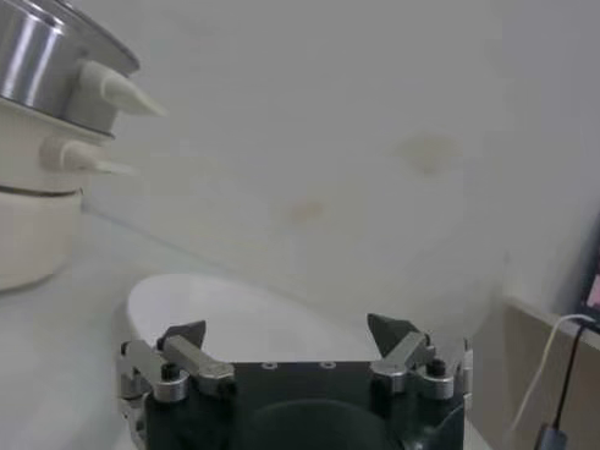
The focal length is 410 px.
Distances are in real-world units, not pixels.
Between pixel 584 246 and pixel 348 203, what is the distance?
426 mm

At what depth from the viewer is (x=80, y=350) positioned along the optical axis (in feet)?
0.94

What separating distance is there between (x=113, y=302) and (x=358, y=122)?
1.589 feet

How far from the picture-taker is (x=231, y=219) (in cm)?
69.6

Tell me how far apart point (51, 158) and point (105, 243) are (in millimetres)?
286

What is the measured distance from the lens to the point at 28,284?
13.64 inches

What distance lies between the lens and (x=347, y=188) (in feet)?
2.31

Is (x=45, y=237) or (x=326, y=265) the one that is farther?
(x=326, y=265)

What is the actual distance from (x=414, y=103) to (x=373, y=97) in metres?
0.07

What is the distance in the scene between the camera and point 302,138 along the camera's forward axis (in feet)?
2.26

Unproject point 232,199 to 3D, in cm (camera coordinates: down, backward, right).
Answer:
(-4.3, -69.2, -11.7)

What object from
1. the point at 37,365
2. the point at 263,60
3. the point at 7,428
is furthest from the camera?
the point at 263,60

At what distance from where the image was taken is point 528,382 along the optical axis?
63.3 centimetres

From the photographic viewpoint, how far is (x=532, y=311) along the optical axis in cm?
66.9

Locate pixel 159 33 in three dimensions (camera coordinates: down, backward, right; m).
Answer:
(-0.318, -0.659, -0.234)

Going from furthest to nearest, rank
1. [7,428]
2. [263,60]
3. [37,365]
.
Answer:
1. [263,60]
2. [37,365]
3. [7,428]

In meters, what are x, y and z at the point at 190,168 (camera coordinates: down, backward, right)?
(-0.097, -0.680, -0.188)

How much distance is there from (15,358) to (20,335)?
0.03 m

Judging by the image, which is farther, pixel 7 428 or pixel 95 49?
pixel 95 49

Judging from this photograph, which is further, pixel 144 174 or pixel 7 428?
pixel 144 174

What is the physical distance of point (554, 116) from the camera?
71.6 centimetres

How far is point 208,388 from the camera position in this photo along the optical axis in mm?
144

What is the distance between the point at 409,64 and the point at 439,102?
0.262ft
